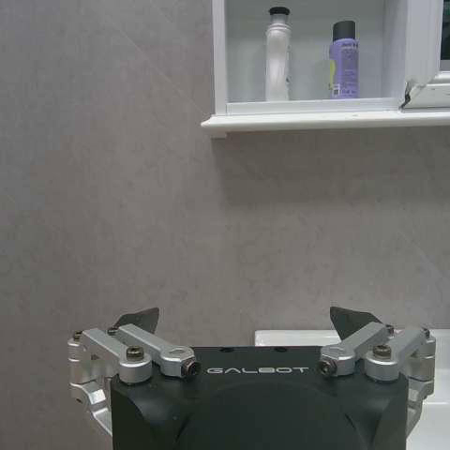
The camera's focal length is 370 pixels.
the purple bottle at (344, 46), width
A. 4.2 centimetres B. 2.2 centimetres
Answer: A
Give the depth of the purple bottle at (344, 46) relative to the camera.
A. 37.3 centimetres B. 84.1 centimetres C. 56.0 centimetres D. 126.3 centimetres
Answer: C
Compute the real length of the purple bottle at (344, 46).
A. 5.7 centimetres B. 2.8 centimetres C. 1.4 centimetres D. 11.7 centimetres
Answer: D
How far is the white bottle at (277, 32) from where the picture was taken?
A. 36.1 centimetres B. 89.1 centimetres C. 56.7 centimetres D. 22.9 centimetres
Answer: C
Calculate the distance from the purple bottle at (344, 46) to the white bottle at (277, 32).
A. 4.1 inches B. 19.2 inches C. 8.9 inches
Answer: A
